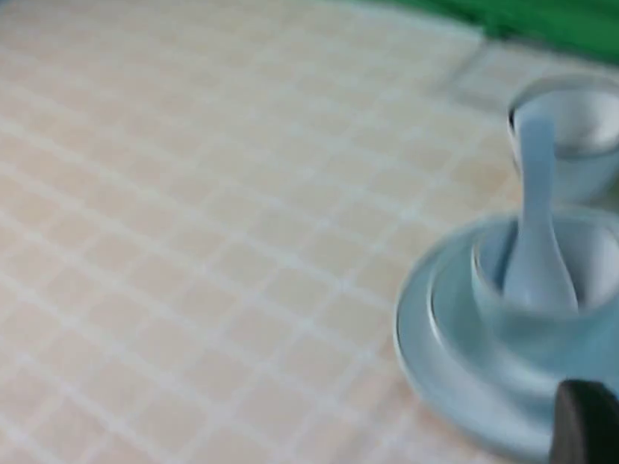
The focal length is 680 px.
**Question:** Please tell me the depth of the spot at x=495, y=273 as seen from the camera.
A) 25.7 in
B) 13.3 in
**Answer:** B) 13.3 in

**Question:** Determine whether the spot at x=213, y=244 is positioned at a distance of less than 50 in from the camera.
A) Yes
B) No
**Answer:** A) Yes

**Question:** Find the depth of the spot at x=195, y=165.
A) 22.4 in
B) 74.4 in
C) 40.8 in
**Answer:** A) 22.4 in

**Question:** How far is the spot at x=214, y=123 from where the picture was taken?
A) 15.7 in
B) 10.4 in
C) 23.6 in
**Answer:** C) 23.6 in

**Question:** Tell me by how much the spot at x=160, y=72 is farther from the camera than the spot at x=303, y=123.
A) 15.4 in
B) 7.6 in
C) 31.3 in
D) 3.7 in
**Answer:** D) 3.7 in

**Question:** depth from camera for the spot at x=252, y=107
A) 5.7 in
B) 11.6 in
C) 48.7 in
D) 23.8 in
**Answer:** D) 23.8 in

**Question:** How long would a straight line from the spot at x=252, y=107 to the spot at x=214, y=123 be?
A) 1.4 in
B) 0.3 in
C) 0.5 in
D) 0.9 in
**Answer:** A) 1.4 in

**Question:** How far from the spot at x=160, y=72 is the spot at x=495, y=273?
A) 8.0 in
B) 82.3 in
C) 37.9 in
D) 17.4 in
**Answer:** D) 17.4 in

